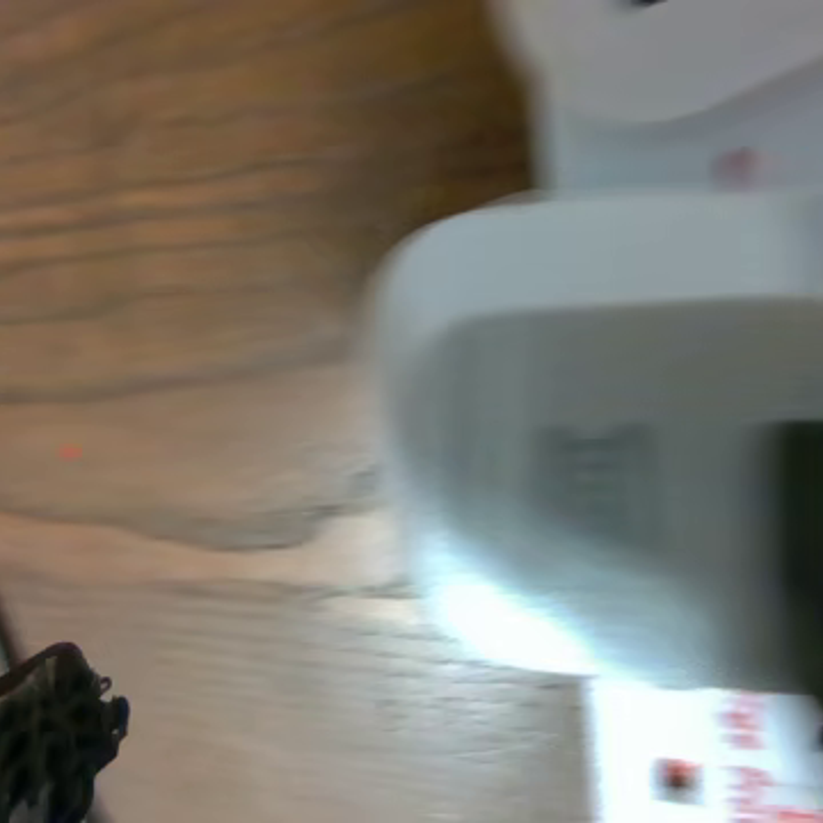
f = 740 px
planar fingertip move to the blurred plug seen at [632, 389] = Right by 0.6 inches and up by 1.8 inches
